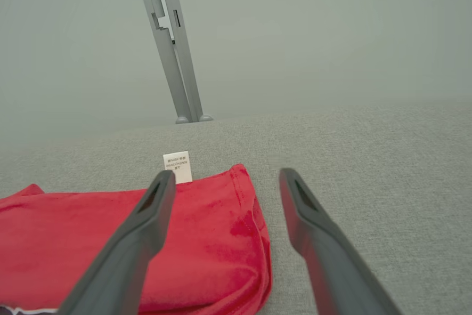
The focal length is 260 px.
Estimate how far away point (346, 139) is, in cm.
31.5
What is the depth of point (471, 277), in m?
0.168
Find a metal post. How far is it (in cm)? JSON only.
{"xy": [172, 62], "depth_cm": 65.9}
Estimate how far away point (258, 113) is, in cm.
71.0
